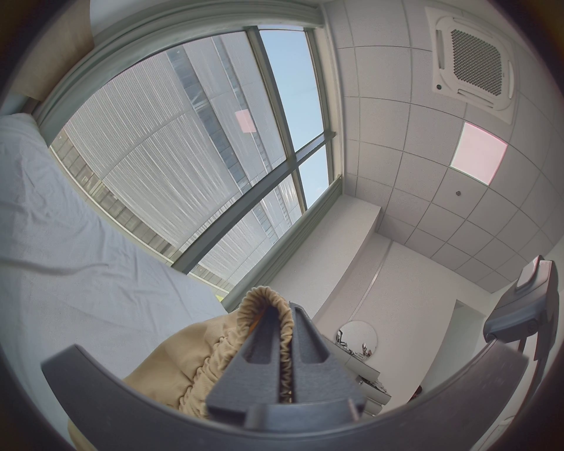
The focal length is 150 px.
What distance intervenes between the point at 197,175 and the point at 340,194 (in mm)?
2456

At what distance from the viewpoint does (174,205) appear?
102.1 centimetres

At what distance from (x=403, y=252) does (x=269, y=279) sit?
8.609ft

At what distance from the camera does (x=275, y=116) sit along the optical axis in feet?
4.403

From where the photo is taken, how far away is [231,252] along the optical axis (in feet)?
5.139

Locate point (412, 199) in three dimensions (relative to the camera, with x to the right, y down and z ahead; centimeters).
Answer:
(192.5, -39.9, 179.1)

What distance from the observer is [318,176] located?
7.709 ft

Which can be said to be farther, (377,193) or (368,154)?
(377,193)

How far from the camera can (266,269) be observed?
1.895 meters

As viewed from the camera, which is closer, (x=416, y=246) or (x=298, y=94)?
(x=298, y=94)

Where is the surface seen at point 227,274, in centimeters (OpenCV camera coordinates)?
(-61.7, 54.8, 162.6)

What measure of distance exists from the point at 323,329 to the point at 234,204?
2.299m

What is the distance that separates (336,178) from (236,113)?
204.7cm

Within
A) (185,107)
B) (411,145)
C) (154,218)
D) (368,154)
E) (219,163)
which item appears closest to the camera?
(185,107)

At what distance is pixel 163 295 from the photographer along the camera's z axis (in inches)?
25.25

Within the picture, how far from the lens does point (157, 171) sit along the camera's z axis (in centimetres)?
83.0

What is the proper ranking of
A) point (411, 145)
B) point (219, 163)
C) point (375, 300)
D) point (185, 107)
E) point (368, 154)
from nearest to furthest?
point (185, 107) → point (219, 163) → point (411, 145) → point (368, 154) → point (375, 300)

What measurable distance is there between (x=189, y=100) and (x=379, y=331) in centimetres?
356.4

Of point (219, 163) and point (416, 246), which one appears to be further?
point (416, 246)

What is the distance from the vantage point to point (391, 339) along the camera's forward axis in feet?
5.676

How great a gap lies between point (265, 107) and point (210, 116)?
0.578m

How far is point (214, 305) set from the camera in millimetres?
1108

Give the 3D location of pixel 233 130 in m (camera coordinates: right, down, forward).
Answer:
(-0.405, -0.811, 1.129)
